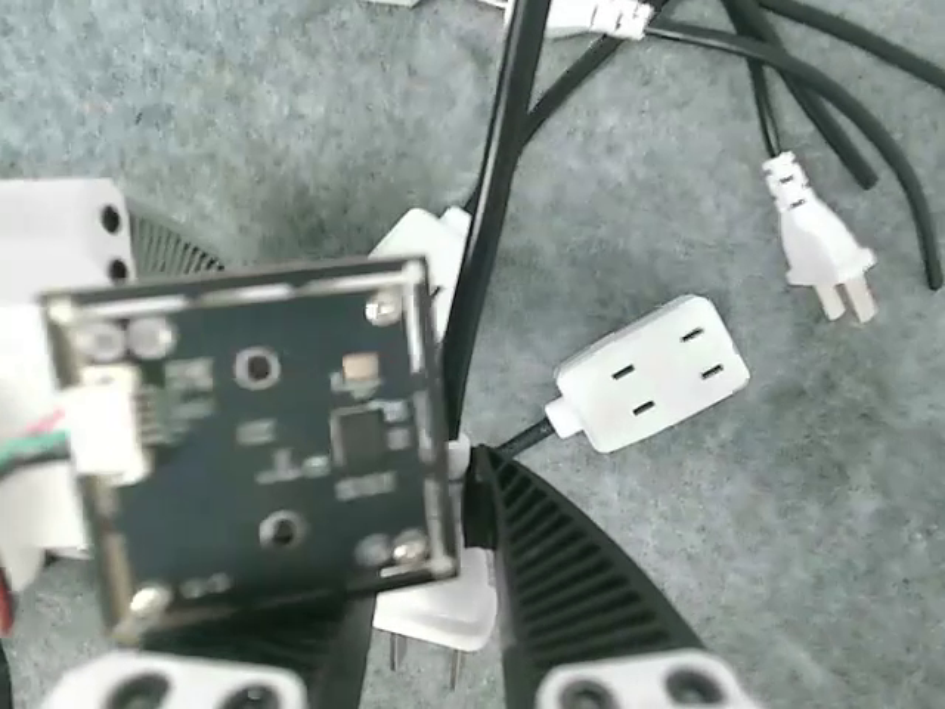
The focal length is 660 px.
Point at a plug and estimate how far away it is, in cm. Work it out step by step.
Pixel: (829, 262)
Edges: (789, 264), (842, 221)
Span in the image = sqrt((842 - 789)**2 + (264 - 221)**2) = 68 px
Actual span ~ 1.9 cm
Distance = focal length * actual span / span in the image = 660 * 1.9 / 68 = 18.4 cm
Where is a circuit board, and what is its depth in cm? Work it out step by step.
Pixel: (254, 417)
Edges: (77, 470), (443, 424)
Span in the image = sqrt((443 - 77)**2 + (470 - 424)**2) = 369 px
Actual span ~ 4.6 cm
Distance = focal length * actual span / span in the image = 660 * 4.6 / 369 = 8.2 cm
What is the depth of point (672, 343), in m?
0.19
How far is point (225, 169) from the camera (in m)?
0.20
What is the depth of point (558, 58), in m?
0.20
